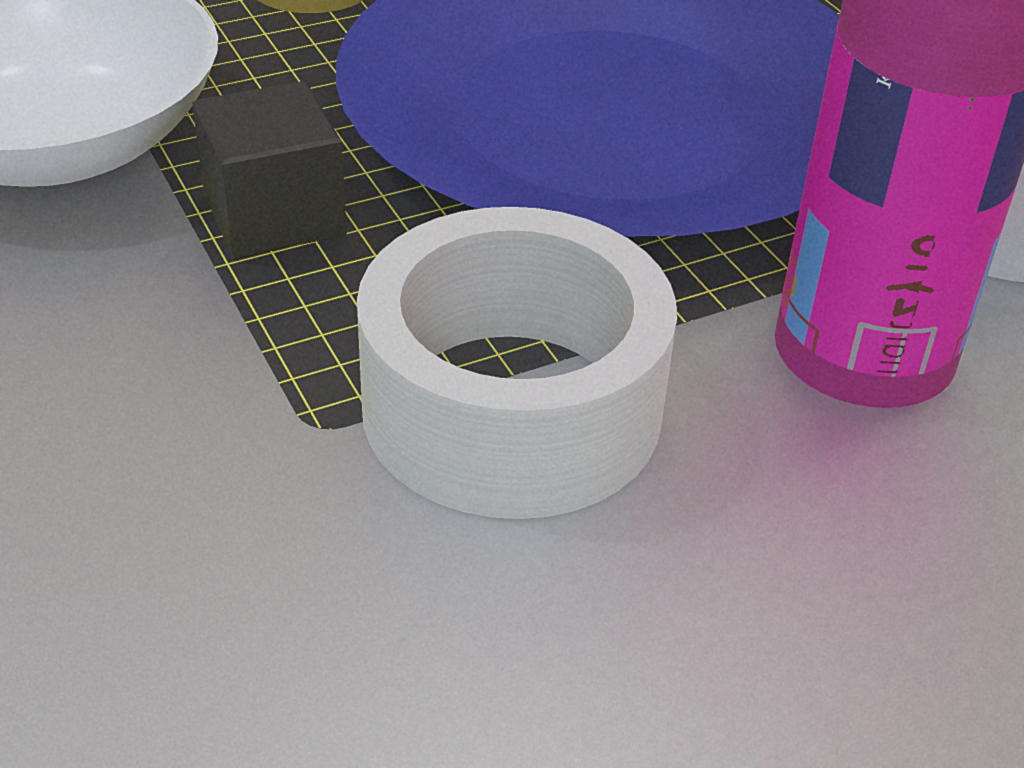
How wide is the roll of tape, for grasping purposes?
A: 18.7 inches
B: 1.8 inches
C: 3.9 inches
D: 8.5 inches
C
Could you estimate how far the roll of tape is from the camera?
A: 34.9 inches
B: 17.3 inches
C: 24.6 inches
B
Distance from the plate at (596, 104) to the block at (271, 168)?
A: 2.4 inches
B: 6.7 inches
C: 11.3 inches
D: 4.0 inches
B
